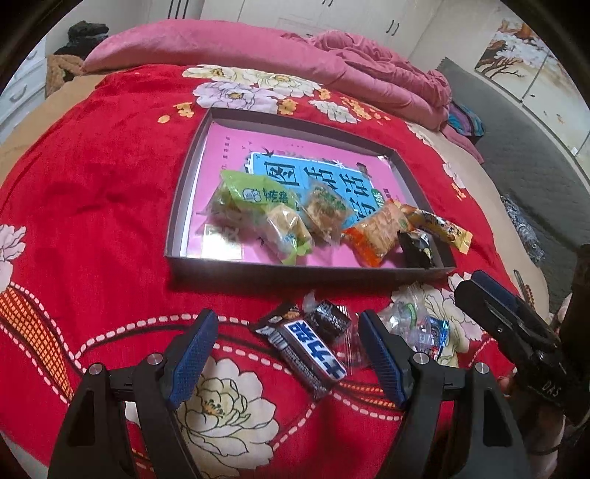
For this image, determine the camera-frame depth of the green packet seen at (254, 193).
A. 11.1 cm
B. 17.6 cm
B

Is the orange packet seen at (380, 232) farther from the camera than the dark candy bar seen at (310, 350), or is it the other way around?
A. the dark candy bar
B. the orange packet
B

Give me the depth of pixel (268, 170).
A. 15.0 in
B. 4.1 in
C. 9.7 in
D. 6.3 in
C

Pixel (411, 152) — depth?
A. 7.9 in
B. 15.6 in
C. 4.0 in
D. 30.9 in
B

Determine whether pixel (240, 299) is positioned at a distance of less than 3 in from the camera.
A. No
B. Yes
A

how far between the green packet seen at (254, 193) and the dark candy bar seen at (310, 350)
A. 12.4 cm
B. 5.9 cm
A

